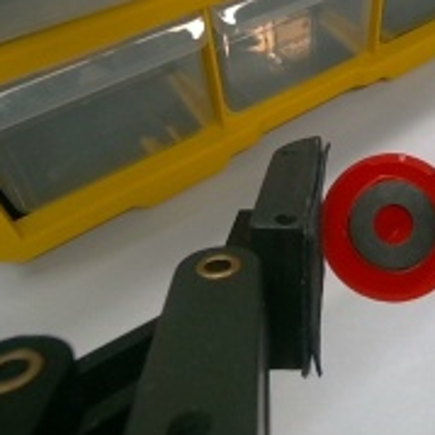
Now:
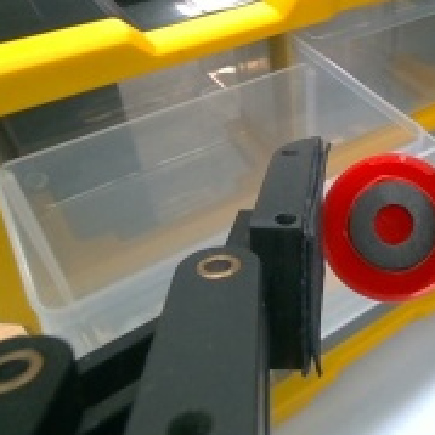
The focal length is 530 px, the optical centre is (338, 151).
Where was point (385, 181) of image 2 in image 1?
moved
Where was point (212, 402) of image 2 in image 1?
on the gripper
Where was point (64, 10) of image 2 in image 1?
out of view
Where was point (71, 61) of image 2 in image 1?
out of view
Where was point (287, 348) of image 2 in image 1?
on the gripper
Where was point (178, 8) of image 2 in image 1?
out of view
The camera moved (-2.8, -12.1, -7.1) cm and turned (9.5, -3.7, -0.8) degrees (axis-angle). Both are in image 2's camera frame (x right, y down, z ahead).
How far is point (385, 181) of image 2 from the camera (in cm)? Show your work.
Match in image 1: it moved, so can't triangulate
Estimated depth ≈ 9.6 cm
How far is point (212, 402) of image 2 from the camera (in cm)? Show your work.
Match in image 1: it moves with the camera, so can't triangulate
Estimated depth ≈ 4.8 cm
